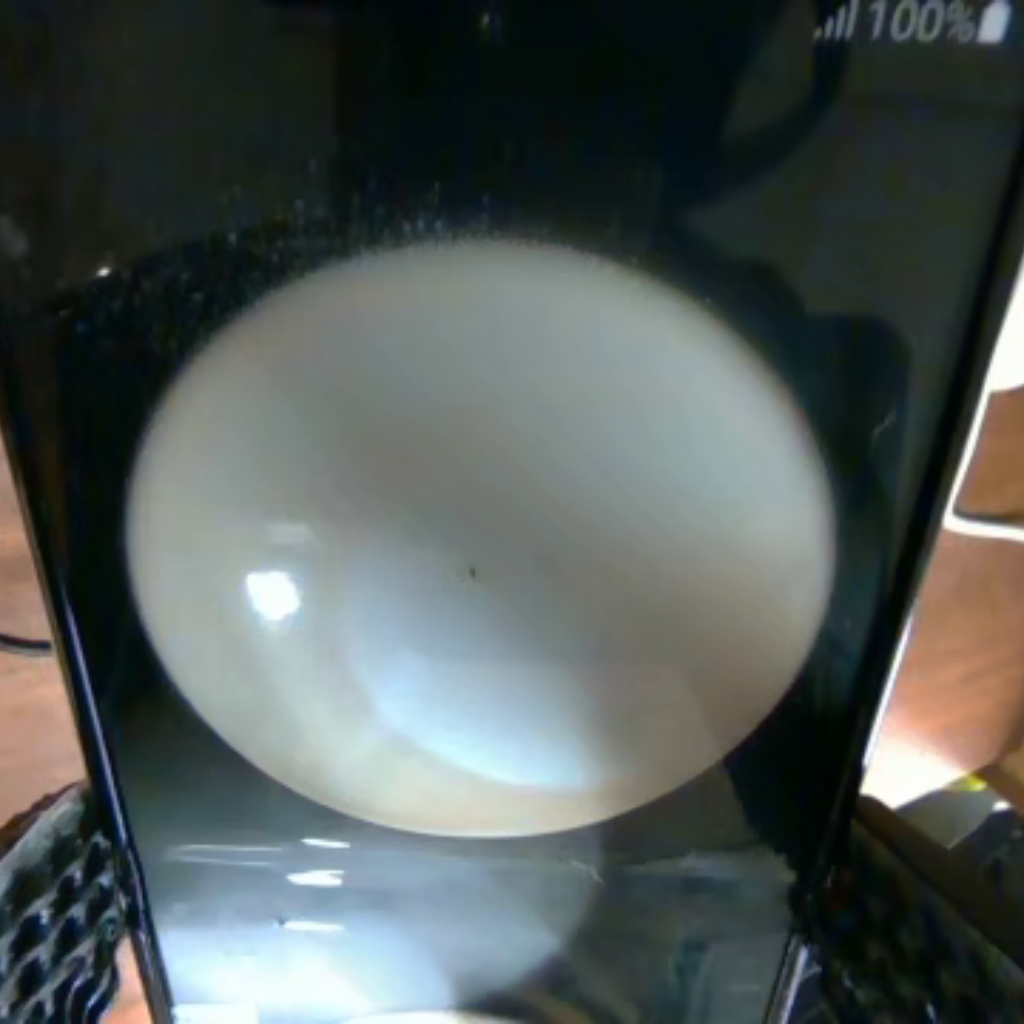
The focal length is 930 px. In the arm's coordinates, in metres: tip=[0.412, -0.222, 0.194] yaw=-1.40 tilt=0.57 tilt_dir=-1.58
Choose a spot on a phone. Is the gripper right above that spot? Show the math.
Phone: at (274, 186)
Where the gripper would land: (478, 840)
Gap right in the picture ~ -0.011 m
Gap up in the picture ~ 0.064 m
Picture right, in the arm's axes = (cos(yaw), sin(yaw)) = (cos(-1.40), sin(-1.40)) = (0.170, -0.985)
Picture up, in the arm's axes = (-sin(yaw), cos(yaw)) = (0.985, 0.170)
Move = gap right * picture right + gap up * picture up = -0.011 * (0.170, -0.985) + 0.064 * (0.985, 0.170) = (0.061, 0.022) m
Target = tip + move = (0.412, -0.222) + (0.061, 0.022) = (0.473, -0.200) m
Length of the move = sqrt(0.061**2 + 0.022**2) = 0.065 m
Lined up (within 0.02 m)? 0.065 >= 0.02, so no
